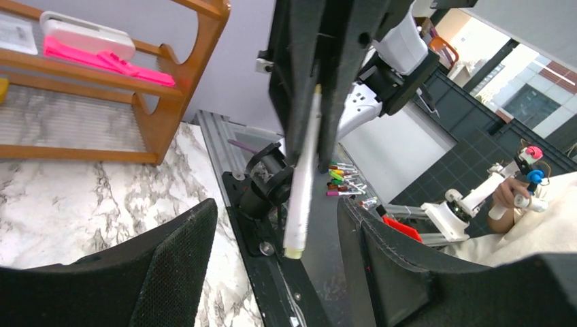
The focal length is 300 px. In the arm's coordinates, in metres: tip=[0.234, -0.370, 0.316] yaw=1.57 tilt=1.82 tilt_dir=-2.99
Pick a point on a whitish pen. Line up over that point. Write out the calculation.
Whitish pen: at (299, 184)
Where the gripper would land: below the picture
Error right in the picture ≈ 0.016 m
Error up in the picture ≈ 0.032 m
Picture right, in the arm's axes = (cos(yaw), sin(yaw)) = (cos(1.57), sin(1.57)) = (0.001, 1.000)
Picture up, in the arm's axes = (-sin(yaw), cos(yaw)) = (-1.000, 0.001)
Move = error right × picture right + error up × picture up = 0.016 × (0.001, 1.000) + 0.032 × (-1.000, 0.001) = (-0.032, 0.016) m
Goal = tip + move = (0.234, -0.370) + (-0.032, 0.016) = (0.202, -0.354) m
Length of the move = √((-0.032)² + 0.016²) = 0.036 m
Already lined up (within 0.02 m)? 0.036 ≥ 0.02, so no
